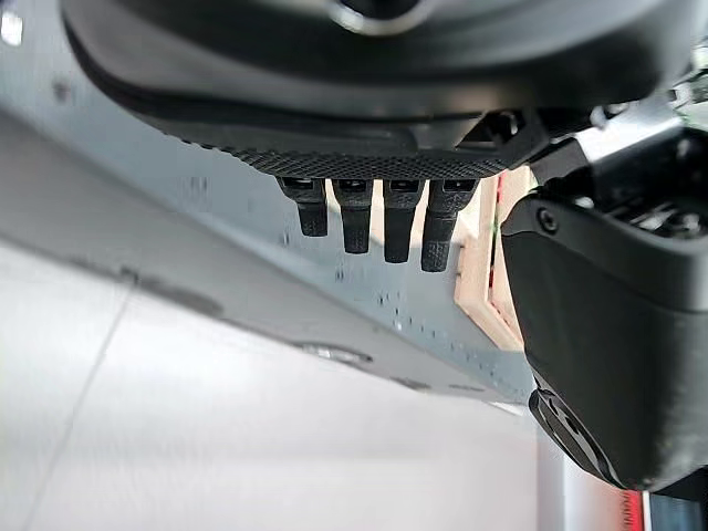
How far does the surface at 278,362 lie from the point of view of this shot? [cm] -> I'd say 81.3 cm.
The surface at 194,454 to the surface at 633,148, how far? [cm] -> I'd say 79.6 cm.
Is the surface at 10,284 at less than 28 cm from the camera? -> nope
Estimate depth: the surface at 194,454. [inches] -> 25.5 in or so.
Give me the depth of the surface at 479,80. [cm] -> Depth: 4.6 cm.
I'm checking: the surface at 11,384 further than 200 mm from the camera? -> yep
